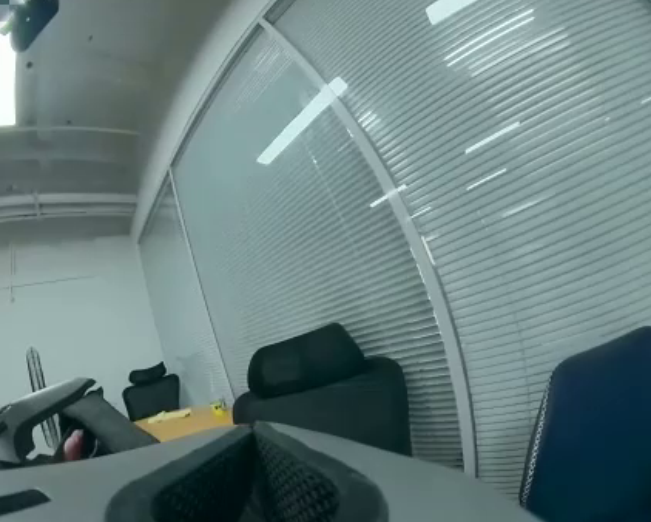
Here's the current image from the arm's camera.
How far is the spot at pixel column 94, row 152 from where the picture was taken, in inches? 63.6 inches.
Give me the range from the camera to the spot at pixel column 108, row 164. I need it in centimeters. 177.2 centimeters.
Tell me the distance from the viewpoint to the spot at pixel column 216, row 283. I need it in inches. 45.2 inches.
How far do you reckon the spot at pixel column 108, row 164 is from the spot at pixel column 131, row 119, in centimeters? 54.2 centimeters.
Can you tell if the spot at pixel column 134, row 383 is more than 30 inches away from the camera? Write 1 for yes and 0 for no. 1
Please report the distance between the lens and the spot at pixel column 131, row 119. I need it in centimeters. 174.7 centimeters.
